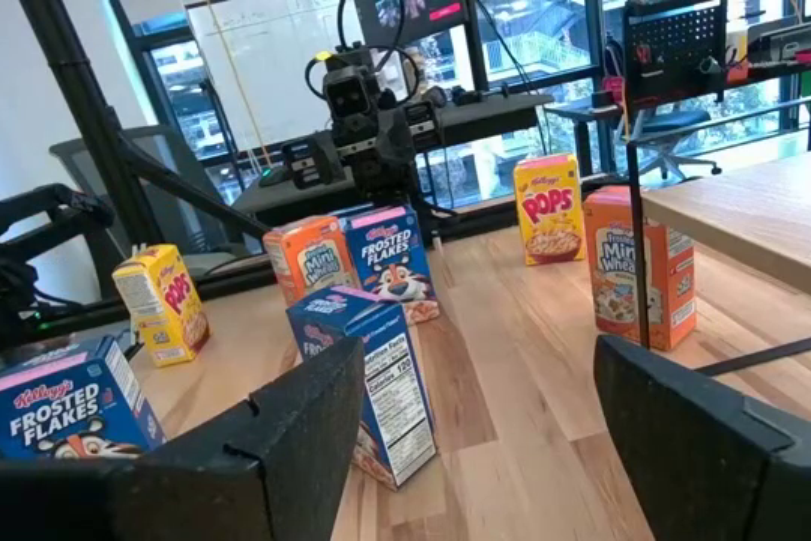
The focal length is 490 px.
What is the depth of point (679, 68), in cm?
217.4
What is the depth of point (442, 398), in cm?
40.0
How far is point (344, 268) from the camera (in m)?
0.563
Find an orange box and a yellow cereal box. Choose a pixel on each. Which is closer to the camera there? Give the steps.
Orange box: at (667, 247), depth ≈ 35.6 cm
Yellow cereal box: at (153, 283), depth ≈ 52.8 cm
Depths: 35.6 < 52.8
Closer to the camera: orange box
